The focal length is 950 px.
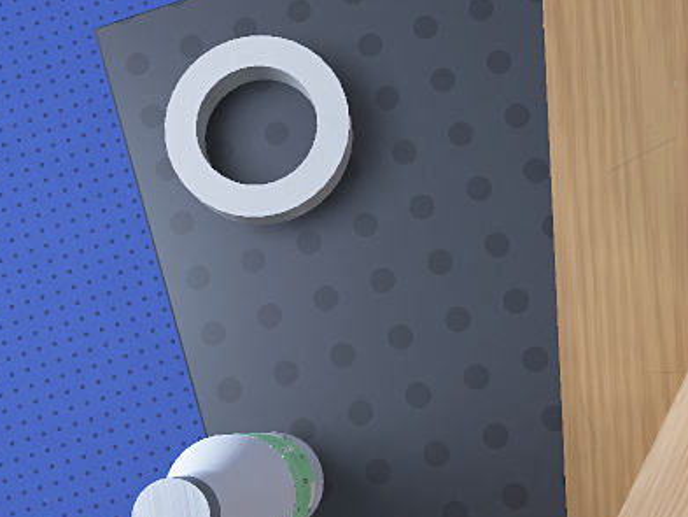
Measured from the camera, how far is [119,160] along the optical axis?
1.32m

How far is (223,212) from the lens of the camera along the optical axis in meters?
0.59

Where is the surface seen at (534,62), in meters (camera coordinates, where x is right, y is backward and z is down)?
(0.120, -0.607, -0.124)

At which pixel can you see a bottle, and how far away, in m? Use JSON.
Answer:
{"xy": [230, 498], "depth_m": 0.386}

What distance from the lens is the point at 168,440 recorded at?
4.094 ft

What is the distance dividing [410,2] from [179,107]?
163mm

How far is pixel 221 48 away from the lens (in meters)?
0.60

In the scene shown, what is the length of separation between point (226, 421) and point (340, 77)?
0.23 m

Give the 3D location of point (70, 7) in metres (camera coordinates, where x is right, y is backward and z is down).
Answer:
(-0.386, -1.367, -0.353)

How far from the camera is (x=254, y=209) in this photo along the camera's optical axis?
583mm

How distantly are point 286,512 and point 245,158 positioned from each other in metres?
0.26

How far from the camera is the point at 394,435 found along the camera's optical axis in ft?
1.89

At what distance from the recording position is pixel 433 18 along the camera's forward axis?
2.028 feet

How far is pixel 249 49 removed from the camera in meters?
0.60
